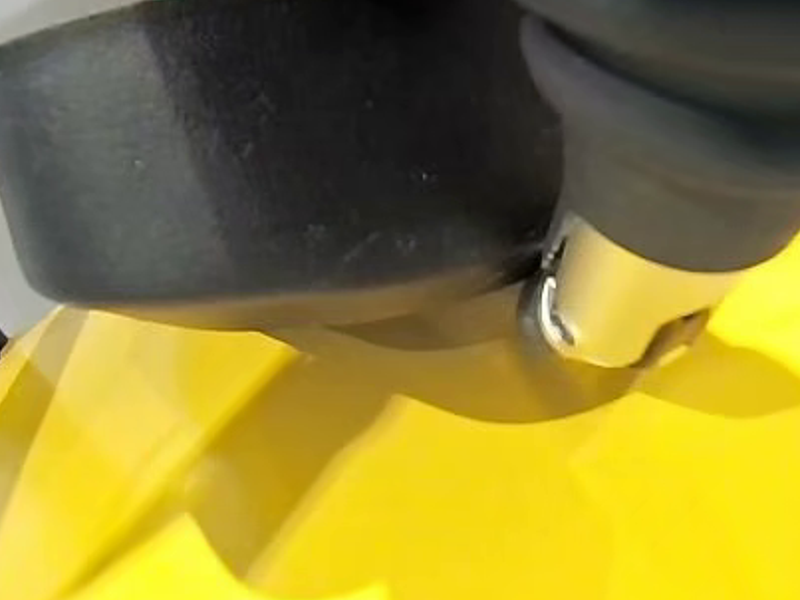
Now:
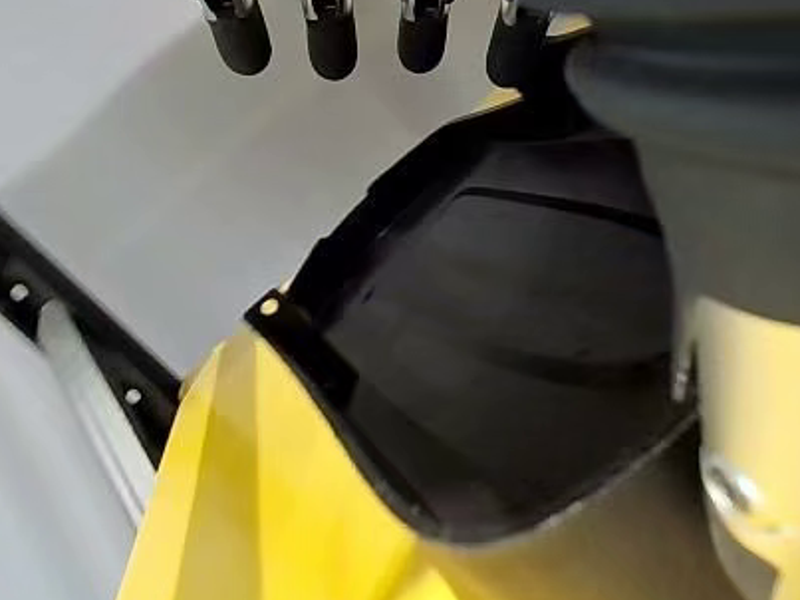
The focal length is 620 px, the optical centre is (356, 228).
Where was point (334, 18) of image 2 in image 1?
moved
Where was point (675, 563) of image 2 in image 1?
moved
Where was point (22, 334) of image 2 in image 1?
out of view
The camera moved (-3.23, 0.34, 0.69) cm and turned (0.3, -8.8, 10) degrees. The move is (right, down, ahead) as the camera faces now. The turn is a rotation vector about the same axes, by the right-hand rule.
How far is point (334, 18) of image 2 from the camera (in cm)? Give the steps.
In image 1: it moved, so can't triangulate
Estimated depth ≈ 19.7 cm
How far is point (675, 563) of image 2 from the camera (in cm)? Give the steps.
In image 1: it moved, so can't triangulate
Estimated depth ≈ 9.1 cm
